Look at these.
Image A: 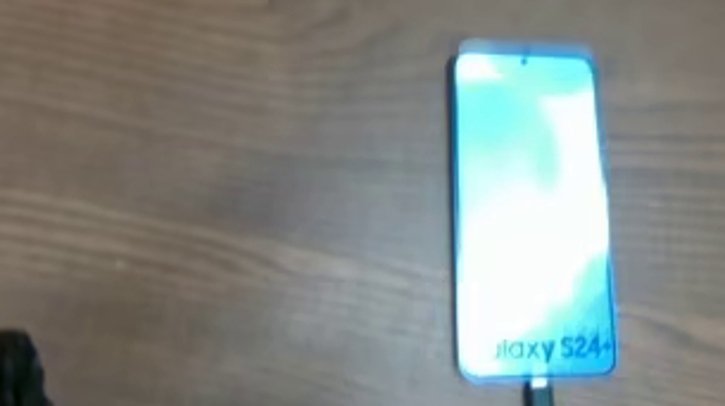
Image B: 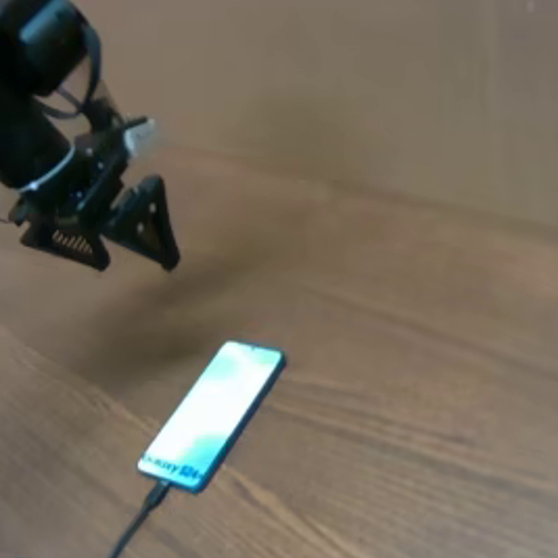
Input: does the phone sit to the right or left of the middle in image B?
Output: Left.
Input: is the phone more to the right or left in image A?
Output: Right.
